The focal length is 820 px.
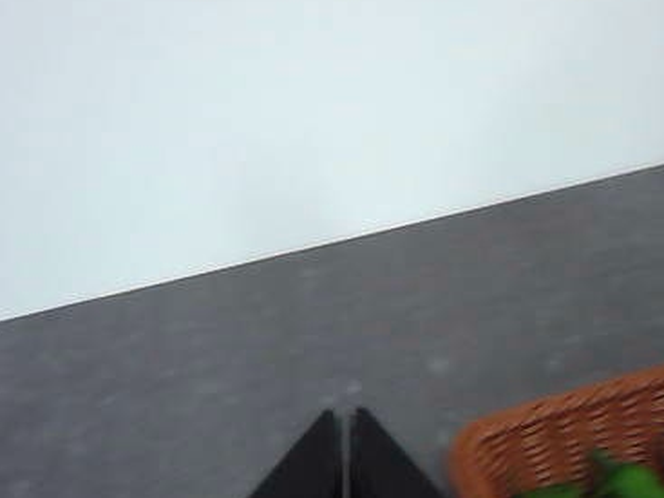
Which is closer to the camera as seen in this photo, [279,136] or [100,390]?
[100,390]

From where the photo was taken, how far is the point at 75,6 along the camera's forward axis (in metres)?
0.645

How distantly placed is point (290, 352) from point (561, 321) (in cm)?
21.3

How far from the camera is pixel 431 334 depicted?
64.5 cm

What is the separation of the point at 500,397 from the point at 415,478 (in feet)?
1.611

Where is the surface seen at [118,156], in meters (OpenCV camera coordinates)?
(-0.182, -0.079, 0.704)

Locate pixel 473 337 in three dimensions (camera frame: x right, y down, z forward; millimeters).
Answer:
(109, 68, 631)

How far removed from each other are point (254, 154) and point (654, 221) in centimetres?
35.8

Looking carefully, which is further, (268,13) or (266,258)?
(266,258)

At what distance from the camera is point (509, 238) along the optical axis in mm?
741

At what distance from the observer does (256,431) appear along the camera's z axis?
589 millimetres

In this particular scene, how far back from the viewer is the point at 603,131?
77.5 cm

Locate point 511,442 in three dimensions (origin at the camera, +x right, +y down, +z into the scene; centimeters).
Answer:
(10.1, 10.9, 46.2)

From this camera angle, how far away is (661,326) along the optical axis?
60.5 centimetres

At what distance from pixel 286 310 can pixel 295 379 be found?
0.091m

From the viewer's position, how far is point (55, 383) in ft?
2.227

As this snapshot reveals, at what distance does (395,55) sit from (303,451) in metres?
0.630

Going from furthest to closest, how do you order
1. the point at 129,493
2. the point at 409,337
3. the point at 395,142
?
1. the point at 395,142
2. the point at 409,337
3. the point at 129,493

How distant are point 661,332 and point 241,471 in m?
0.317

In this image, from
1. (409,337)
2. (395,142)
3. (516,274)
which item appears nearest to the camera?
(409,337)

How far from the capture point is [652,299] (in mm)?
633

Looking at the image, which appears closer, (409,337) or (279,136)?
(409,337)

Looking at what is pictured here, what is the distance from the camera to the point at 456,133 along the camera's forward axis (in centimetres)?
74.9
